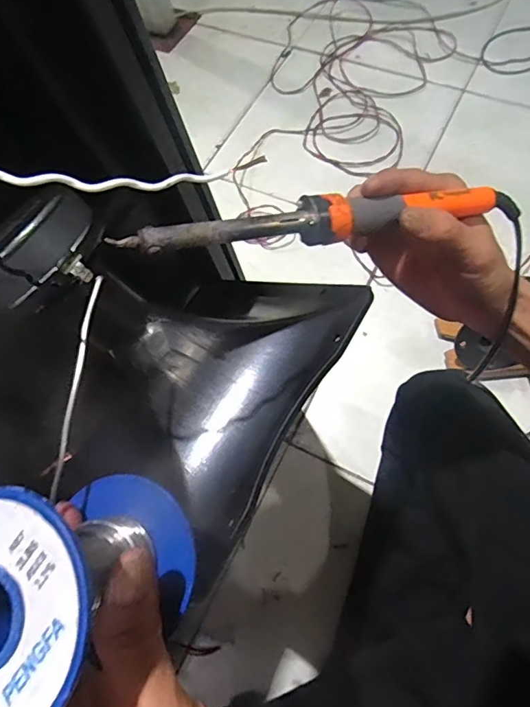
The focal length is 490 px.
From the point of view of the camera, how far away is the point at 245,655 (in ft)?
2.10

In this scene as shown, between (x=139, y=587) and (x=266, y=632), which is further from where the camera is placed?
(x=266, y=632)

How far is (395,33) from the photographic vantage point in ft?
3.25

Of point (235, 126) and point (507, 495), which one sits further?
point (235, 126)

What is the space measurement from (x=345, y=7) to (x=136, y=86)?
1041 mm

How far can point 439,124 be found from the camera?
90.1 centimetres

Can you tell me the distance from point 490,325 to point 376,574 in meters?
0.34

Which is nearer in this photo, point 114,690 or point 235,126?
point 114,690

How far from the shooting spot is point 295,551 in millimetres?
673

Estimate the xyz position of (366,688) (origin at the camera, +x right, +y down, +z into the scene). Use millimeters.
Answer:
(103, 333, 510)

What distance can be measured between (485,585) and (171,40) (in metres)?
1.25

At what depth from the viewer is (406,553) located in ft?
1.74

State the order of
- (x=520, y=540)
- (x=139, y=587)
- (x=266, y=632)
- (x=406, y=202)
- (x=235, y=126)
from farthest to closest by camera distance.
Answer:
(x=235, y=126) > (x=266, y=632) > (x=520, y=540) > (x=406, y=202) > (x=139, y=587)

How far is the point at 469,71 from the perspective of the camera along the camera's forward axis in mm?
932

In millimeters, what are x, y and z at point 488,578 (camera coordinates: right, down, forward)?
(216, 215, 471)

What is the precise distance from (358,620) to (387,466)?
0.537 feet

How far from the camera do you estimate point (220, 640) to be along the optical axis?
2.116 ft

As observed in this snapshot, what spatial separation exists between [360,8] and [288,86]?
270mm

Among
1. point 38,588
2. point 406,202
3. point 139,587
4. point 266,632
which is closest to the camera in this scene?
point 38,588

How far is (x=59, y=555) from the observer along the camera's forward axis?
140mm

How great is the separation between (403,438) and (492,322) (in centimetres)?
24.8

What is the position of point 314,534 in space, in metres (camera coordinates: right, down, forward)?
(0.068, 0.242, 0.677)

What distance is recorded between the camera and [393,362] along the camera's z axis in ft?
2.48
